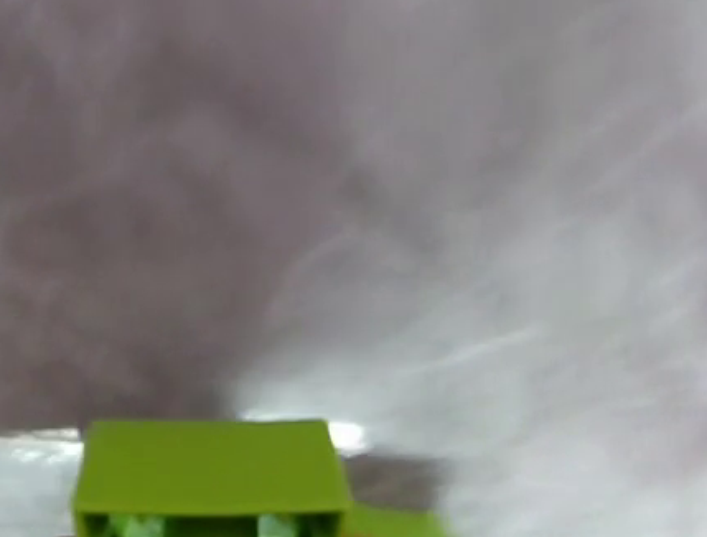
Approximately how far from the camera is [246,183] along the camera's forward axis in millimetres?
99

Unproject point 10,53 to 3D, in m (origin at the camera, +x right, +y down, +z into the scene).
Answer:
(-0.044, -0.028, 0.080)

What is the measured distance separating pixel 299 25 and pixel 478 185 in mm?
41

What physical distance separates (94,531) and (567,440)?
0.111 m

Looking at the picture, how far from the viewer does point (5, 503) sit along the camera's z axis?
0.103 m

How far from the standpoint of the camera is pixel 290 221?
104mm

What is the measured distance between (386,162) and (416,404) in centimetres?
4.6

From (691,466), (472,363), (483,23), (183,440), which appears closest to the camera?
(183,440)

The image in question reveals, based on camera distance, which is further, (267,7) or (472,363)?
(472,363)

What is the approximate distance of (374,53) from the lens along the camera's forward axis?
0.327 feet

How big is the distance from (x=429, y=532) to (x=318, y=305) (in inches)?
2.37

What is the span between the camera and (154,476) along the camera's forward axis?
2.92 inches

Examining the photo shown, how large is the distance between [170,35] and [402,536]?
102 millimetres

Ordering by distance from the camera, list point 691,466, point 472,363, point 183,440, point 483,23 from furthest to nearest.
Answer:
point 691,466 → point 472,363 → point 483,23 → point 183,440

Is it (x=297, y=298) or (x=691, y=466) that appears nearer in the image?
(x=297, y=298)

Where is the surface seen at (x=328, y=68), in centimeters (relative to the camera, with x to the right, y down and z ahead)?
(-0.3, -2.9, 9.8)

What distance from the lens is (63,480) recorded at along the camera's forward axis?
10.5 cm

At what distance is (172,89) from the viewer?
90 mm

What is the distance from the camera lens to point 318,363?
115mm

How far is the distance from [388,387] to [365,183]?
3.8cm

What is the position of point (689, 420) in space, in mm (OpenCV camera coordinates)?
(96, 43, 171)

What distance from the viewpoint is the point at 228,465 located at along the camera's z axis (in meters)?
0.078
